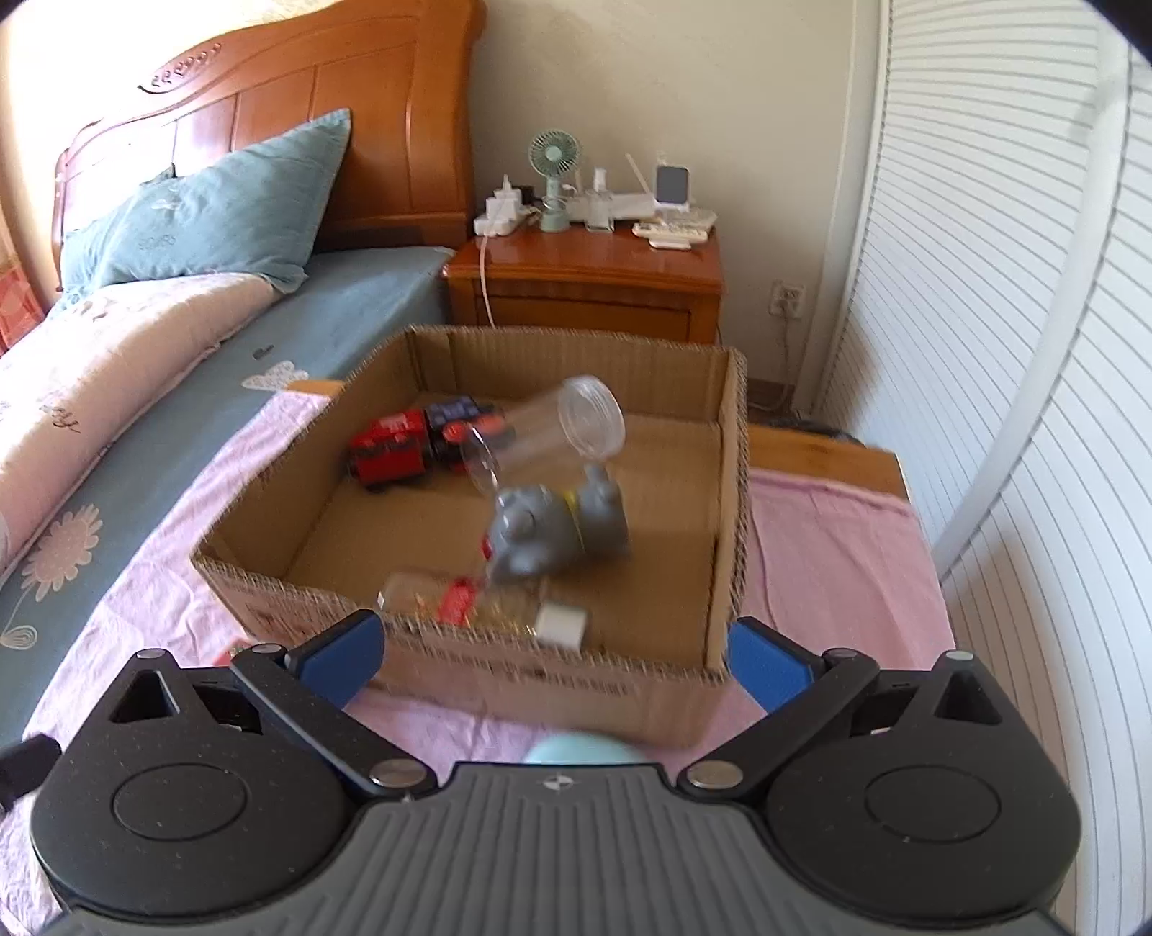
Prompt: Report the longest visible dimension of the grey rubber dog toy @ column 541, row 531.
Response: Approximately 0.069 meters.

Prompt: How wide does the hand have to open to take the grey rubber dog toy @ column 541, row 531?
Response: Approximately 0.042 meters.

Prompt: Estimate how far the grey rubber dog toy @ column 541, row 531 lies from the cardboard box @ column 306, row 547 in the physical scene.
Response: Approximately 0.158 meters.

